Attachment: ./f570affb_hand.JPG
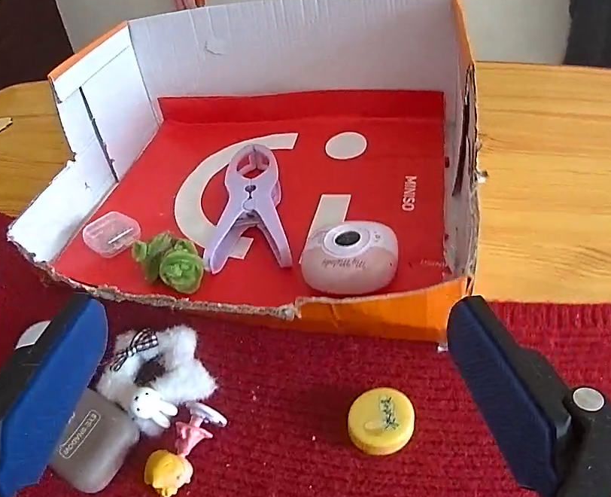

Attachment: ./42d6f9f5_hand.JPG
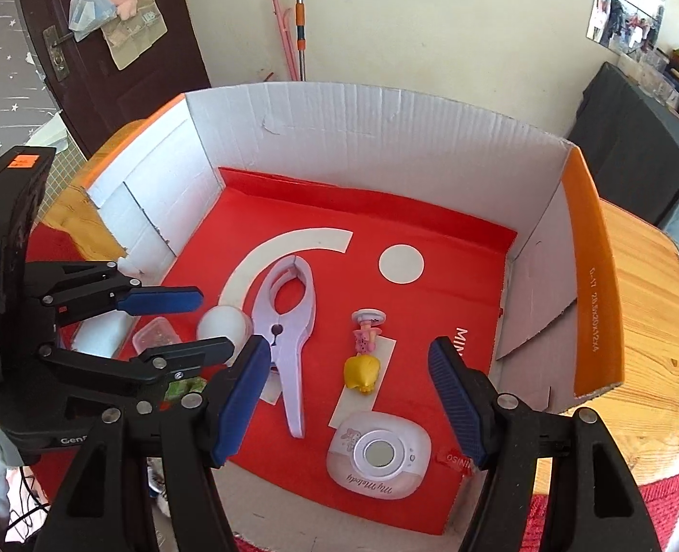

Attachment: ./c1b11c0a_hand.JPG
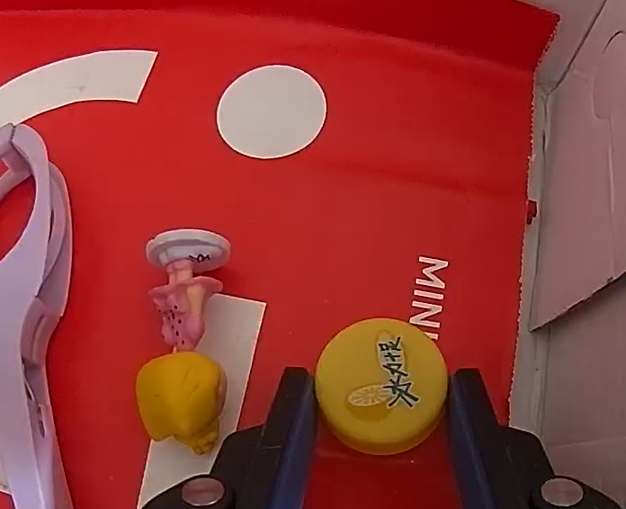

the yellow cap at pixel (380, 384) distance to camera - 0.11 meters.
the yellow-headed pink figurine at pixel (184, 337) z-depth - 0.12 meters.
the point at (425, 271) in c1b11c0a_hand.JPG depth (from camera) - 0.14 meters.
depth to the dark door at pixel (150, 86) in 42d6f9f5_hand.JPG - 0.99 meters.
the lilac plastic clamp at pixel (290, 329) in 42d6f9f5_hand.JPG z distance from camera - 0.17 meters.
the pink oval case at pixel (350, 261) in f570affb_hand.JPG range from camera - 0.23 meters.
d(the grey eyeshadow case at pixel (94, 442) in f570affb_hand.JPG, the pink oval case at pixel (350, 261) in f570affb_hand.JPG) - 0.16 meters.
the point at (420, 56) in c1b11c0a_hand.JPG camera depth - 0.16 meters.
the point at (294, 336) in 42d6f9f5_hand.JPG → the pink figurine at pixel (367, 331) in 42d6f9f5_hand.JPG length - 0.04 meters.
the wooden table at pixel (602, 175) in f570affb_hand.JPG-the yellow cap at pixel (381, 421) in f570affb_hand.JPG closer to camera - The yellow cap.
